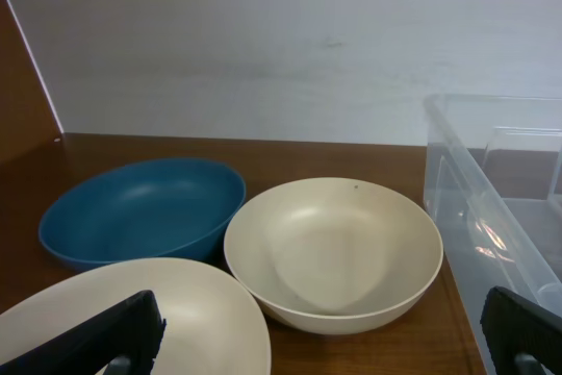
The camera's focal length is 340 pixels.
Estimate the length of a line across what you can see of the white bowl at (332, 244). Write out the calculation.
Real size ≈ 18.4 cm
Edge pixels: (226, 256), (442, 256)
Apparent size = 442 - 226 = 216 px
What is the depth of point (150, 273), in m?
0.274
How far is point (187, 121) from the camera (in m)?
0.626
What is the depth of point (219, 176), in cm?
43.0
